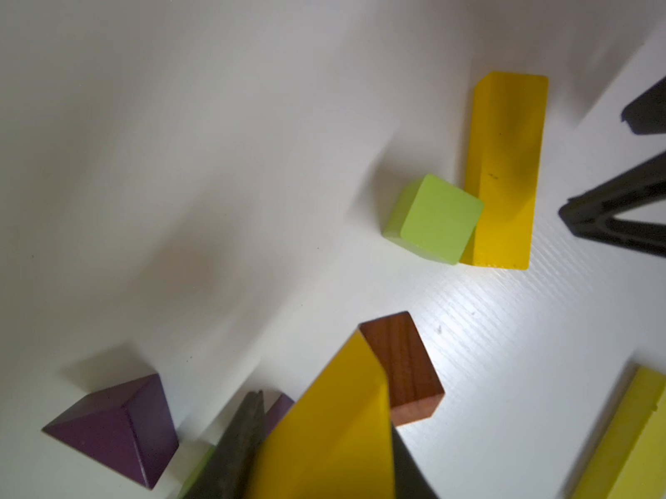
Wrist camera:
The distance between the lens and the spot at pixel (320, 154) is 145 mm.
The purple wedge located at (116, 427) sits 120 mm from the camera.
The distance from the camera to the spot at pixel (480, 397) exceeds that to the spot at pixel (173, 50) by 28 mm.
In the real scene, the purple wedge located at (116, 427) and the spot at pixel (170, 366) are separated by 33 mm, point to point.
